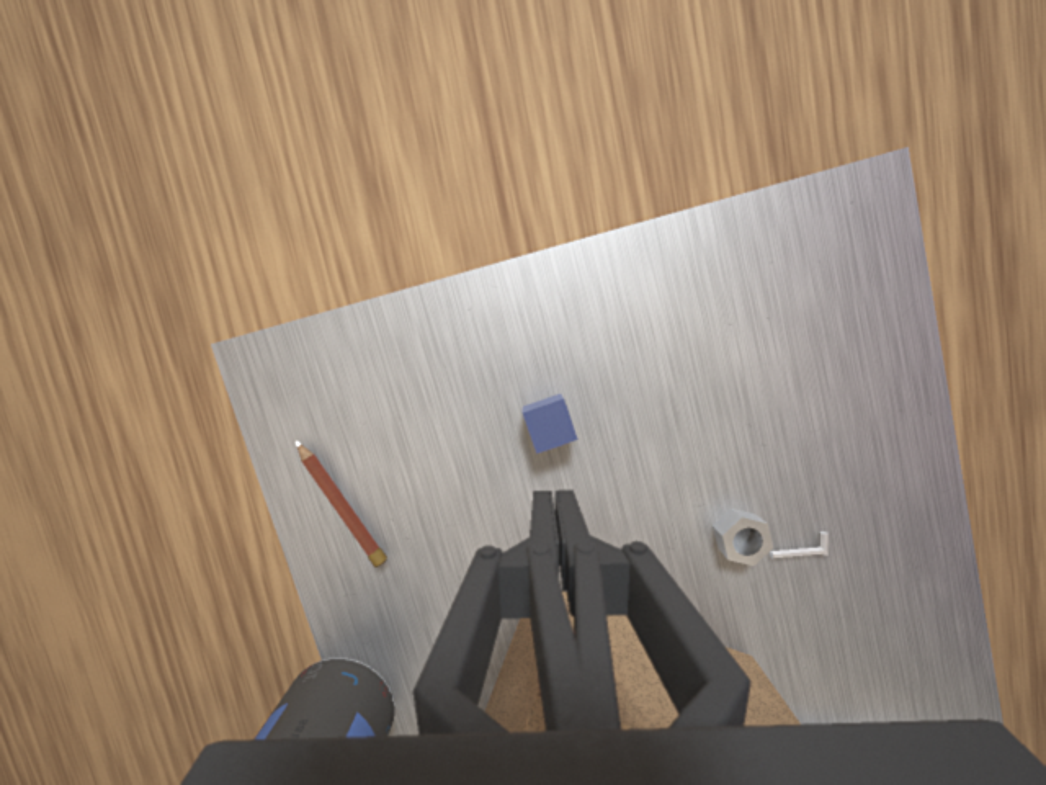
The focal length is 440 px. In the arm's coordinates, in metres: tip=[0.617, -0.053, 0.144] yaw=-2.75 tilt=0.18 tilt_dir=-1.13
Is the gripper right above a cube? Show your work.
Cube: at (549, 422)
Where the gripper would land: (544, 453)
Gap right in the picture ≈ 0.003 m
Gap up in the picture ≈ 0.023 m
Picture right, in the arm's axes = (cos(yaw), sin(yaw)) = (cos(-2.75), sin(-2.75)) = (-0.924, -0.382)
Picture up, in the arm's axes = (-sin(yaw), cos(yaw)) = (0.382, -0.924)
Move = gap right × picture right + gap up × picture up = 0.003 × (-0.924, -0.382) + 0.023 × (0.382, -0.924) = (0.006, -0.022) m
Goal = tip + move = (0.617, -0.053) + (0.006, -0.022) = (0.623, -0.075) m
Distance to move = √(0.006² + (-0.022)²) = 0.023 m
Lined up (within 0.02 m)? 0.023 ≥ 0.02, so no
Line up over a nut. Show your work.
Nut: at (749, 547)
Where the gripper would land: (544, 453)
Gap right in the picture ≈ 0.116 m
Gap up in the picture ≈ -0.057 m
Picture right, in the arm's axes = (cos(yaw), sin(yaw)) = (cos(-2.75), sin(-2.75)) = (-0.924, -0.382)
Picture up, in the arm's axes = (-sin(yaw), cos(yaw)) = (0.382, -0.924)
Move = gap right × picture right + gap up × picture up = 0.116 × (-0.924, -0.382) + (-0.057) × (0.382, -0.924) = (-0.129, 0.008) m
Goal = tip + move = (0.617, -0.053) + (-0.129, 0.008) = (0.488, -0.045) m
Distance to move = √((-0.129)² + 0.008²) = 0.129 m
Lined up already (within 0.02 m)? 0.129 ≥ 0.02, so no
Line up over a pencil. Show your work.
Pencil: at (342, 506)
Where the gripper would land: (544, 453)
Gap right in the picture ≈ -0.116 m
Gap up in the picture ≈ -0.025 m
Picture right, in the arm's axes = (cos(yaw), sin(yaw)) = (cos(-2.75), sin(-2.75)) = (-0.924, -0.382)
Picture up, in the arm's axes = (-sin(yaw), cos(yaw)) = (0.382, -0.924)
Move = gap right × picture right + gap up × picture up = -0.116 × (-0.924, -0.382) + (-0.025) × (0.382, -0.924) = (0.098, 0.067) m
Goal = tip + move = (0.617, -0.053) + (0.098, 0.067) = (0.715, 0.014) m
Distance to move = √(0.098² + 0.067²) = 0.119 m
Lined up already (within 0.02 m)? 0.119 ≥ 0.02, so no
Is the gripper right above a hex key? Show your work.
Hex key: at (806, 550)
Where the gripper would land: (544, 453)
Gap right in the picture ≈ 0.151 m
Gap up in the picture ≈ -0.061 m
Picture right, in the arm's axes = (cos(yaw), sin(yaw)) = (cos(-2.75), sin(-2.75)) = (-0.924, -0.382)
Picture up, in the arm's axes = (-sin(yaw), cos(yaw)) = (0.382, -0.924)
Move = gap right × picture right + gap up × picture up = 0.151 × (-0.924, -0.382) + (-0.061) × (0.382, -0.924) = (-0.163, -0.001) m
Goal = tip + move = (0.617, -0.053) + (-0.163, -0.001) = (0.454, -0.054) m
Distance to move = √((-0.163)² + (-0.001)²) = 0.163 m
Lined up (within 0.02 m)? 0.163 ≥ 0.02, so no
